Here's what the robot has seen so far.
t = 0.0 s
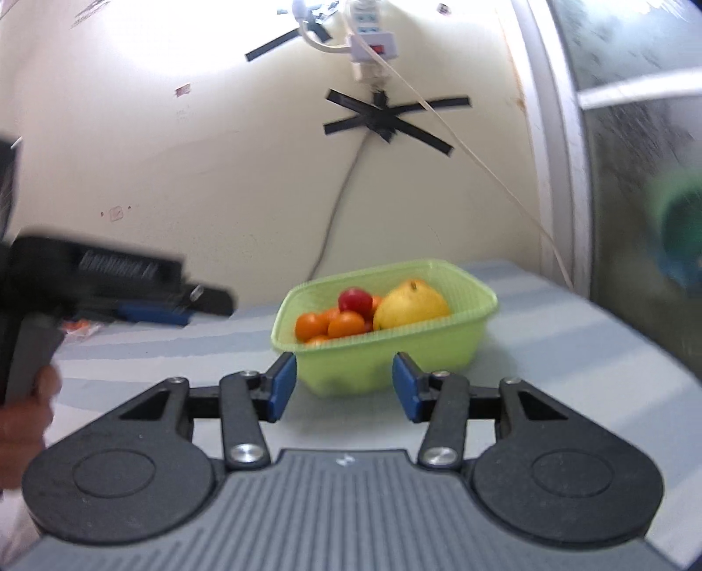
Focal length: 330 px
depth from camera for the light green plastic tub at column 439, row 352 0.216 m
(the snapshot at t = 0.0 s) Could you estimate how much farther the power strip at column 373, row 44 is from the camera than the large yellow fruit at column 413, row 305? 0.113 m
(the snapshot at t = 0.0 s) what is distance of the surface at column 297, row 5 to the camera 0.317 m
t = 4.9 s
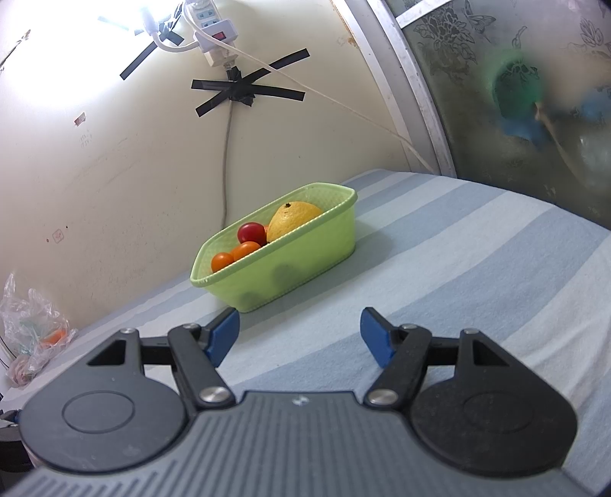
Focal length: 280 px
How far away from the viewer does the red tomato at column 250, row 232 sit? 0.296 m
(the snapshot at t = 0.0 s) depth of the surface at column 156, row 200 0.480 m
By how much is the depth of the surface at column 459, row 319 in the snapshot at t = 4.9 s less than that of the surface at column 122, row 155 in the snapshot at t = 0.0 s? 0.318 m
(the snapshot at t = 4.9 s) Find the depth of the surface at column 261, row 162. 0.491 m
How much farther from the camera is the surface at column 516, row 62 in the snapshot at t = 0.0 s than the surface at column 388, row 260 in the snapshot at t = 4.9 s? 0.160 m
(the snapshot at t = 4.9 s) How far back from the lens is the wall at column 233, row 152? 0.478 m
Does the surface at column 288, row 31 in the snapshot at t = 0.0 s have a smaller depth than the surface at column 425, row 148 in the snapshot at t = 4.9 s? yes
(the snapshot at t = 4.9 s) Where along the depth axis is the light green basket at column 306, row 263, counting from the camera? 0.244 m
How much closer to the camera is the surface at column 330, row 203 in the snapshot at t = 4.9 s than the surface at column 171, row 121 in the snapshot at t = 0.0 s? 0.122 m
